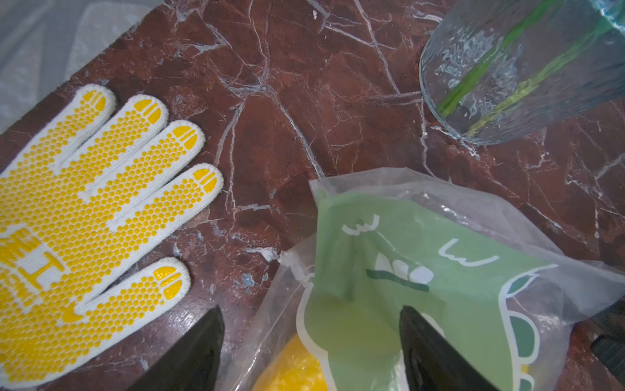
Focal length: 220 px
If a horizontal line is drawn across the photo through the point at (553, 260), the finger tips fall below it.
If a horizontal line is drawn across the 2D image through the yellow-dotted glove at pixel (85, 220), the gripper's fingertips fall below it.
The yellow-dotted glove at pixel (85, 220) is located 6.6 inches from the end effector's fingertips.
